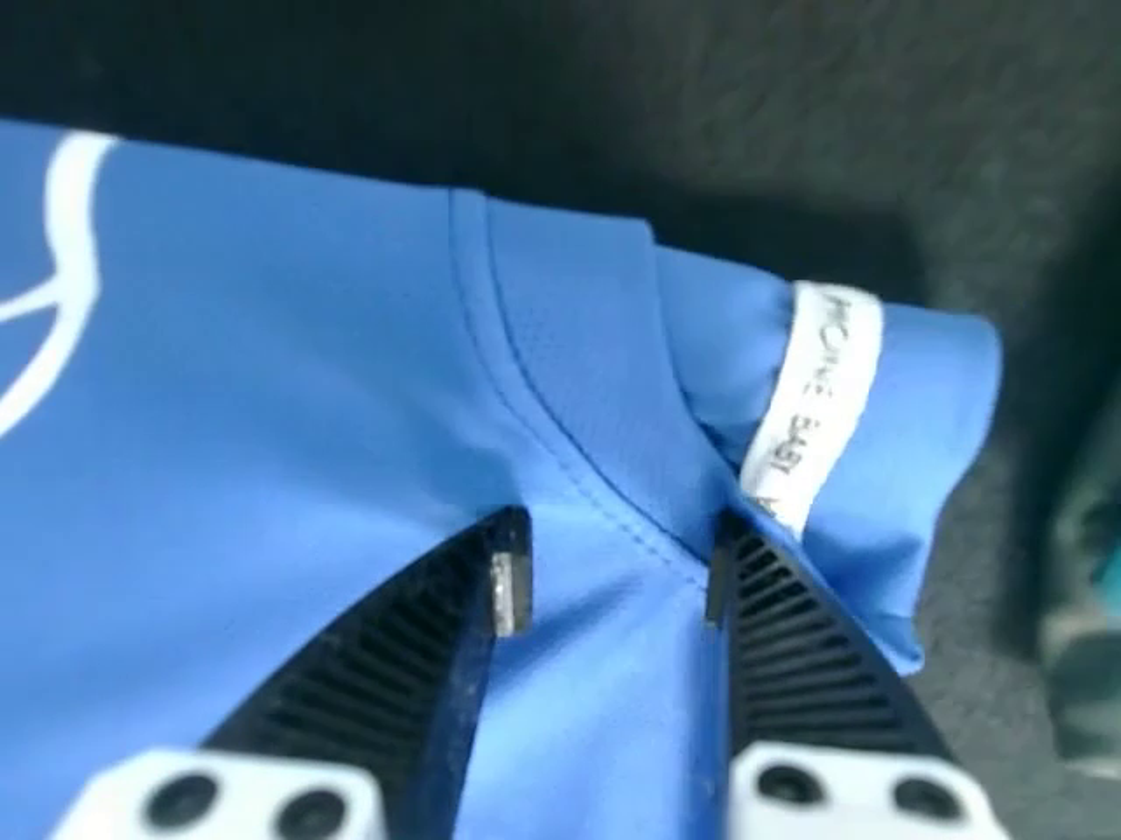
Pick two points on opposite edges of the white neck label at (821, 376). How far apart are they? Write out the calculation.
Real size ≈ 3.6 cm
Opposite edges: (779, 521), (847, 288)
Apparent size = √((847 - 779)² + (521 - 288)²) = 243 px
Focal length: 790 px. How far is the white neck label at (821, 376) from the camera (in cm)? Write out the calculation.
Distance from the camera = focal length · real size / apparent size = 790 · 3.6 / 243 = 11.7 cm
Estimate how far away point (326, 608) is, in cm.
13.0
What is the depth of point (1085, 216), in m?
0.115
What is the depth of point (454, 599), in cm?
10.6
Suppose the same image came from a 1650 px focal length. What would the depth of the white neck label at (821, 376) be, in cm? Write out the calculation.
Distance from the camera = focal length · real size / apparent size = 1650 · 3.6 / 243 = 24.4 cm
